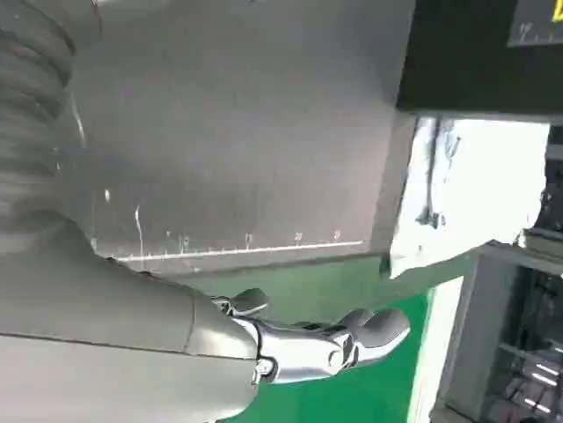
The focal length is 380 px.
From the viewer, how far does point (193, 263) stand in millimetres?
245

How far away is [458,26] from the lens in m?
0.313

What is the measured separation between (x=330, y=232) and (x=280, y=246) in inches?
2.30

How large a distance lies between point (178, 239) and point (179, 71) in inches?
3.77

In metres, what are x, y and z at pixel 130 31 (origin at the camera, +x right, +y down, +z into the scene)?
(-0.073, -0.088, 0.191)

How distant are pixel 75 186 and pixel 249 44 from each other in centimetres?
13.0

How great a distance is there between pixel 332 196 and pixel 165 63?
0.170 metres

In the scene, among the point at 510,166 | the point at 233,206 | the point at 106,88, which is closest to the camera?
the point at 106,88

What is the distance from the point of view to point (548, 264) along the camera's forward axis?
6.619 feet

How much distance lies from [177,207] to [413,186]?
0.988ft

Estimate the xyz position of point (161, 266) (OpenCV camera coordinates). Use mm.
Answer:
(-71, 33, 231)

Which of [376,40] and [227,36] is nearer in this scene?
[227,36]

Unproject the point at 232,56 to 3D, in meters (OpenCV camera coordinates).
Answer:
(-0.029, -0.093, 0.232)

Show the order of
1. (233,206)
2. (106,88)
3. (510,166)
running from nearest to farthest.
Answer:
(106,88), (233,206), (510,166)

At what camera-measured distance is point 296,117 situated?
27.6 centimetres

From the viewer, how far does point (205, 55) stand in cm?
22.0

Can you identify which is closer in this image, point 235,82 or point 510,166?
point 235,82

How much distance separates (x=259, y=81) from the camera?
0.814 ft

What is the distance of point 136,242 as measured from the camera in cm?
21.8

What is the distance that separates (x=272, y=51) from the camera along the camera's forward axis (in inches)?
9.85

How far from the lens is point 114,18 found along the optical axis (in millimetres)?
183

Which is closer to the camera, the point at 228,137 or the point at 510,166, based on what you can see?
the point at 228,137

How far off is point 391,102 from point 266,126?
0.501 ft
